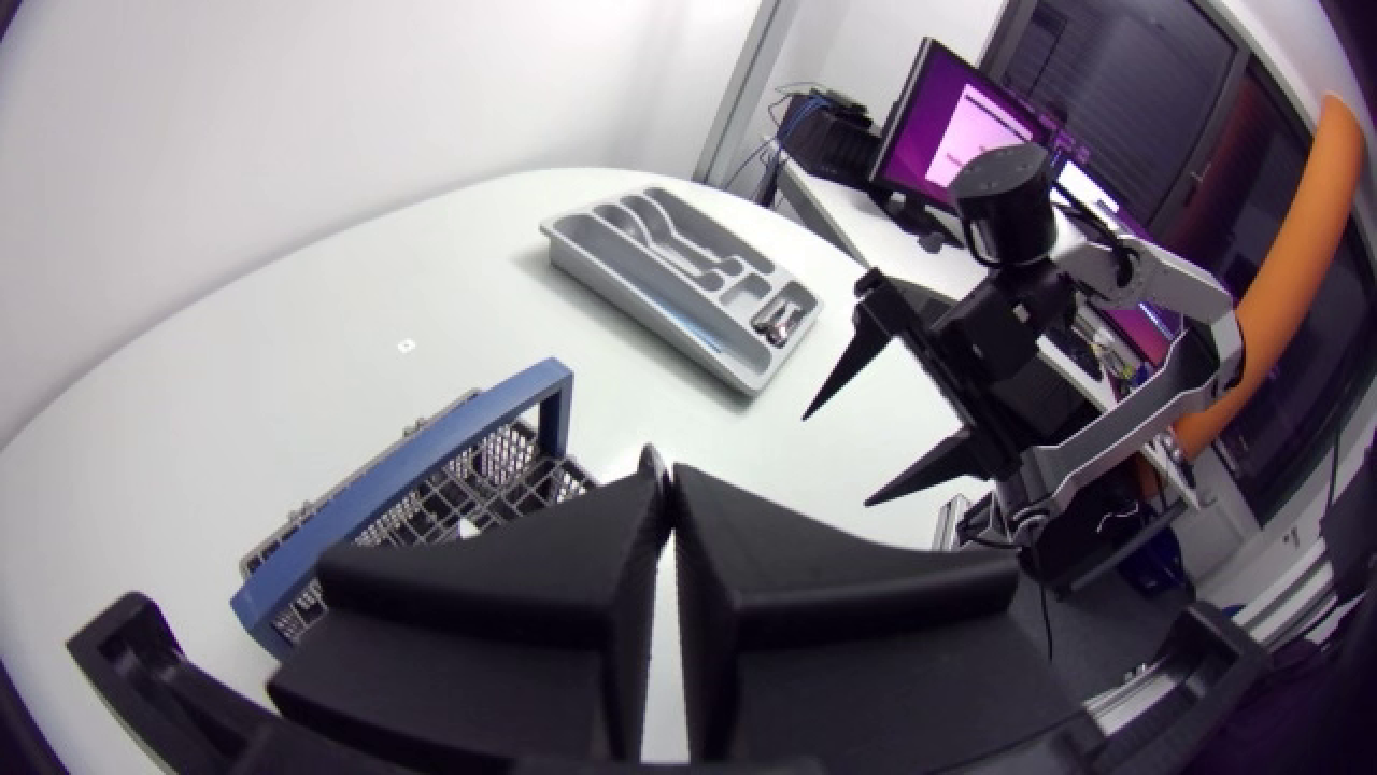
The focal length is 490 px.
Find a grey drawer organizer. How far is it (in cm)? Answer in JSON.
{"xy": [642, 248], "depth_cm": 65.8}
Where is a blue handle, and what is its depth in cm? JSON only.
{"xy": [543, 384], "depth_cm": 23.7}
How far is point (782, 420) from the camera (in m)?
0.58
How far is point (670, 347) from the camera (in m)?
0.61
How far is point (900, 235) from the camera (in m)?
1.26
